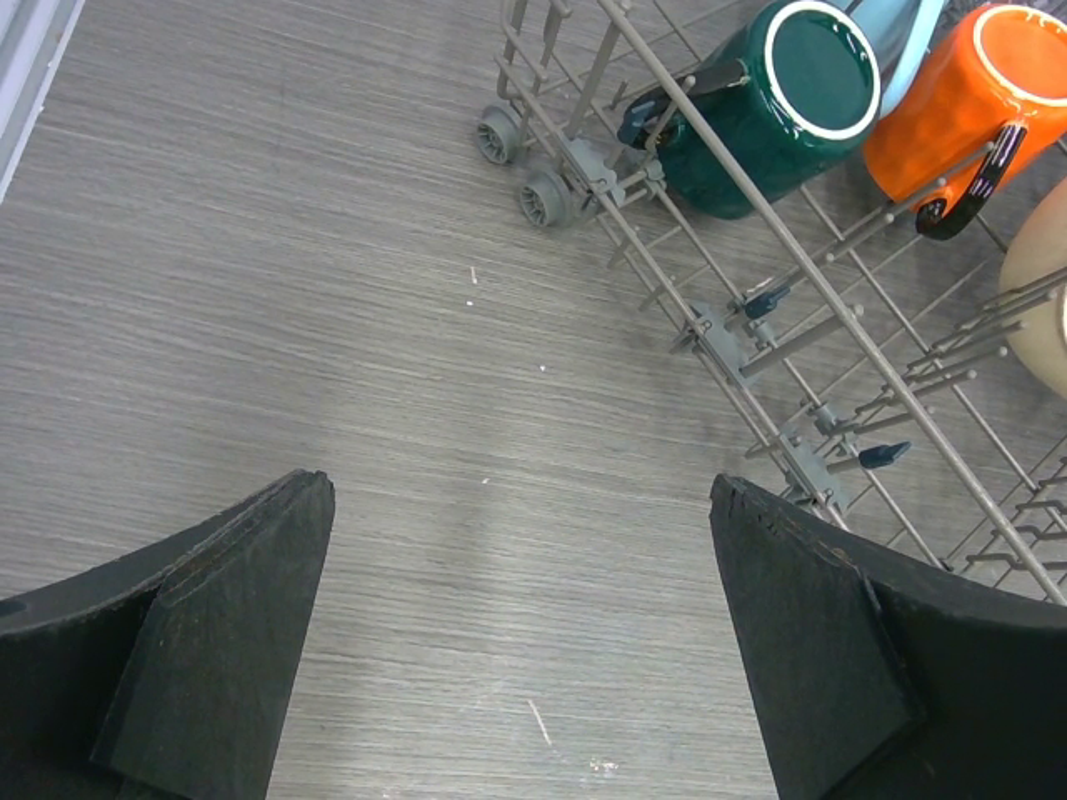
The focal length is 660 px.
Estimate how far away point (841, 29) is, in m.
0.313
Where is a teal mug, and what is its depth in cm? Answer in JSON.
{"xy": [787, 92], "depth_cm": 30.2}
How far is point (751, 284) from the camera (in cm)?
41.8
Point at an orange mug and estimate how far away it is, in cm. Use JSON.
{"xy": [991, 84], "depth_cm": 33.4}
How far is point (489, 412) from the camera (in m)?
0.361
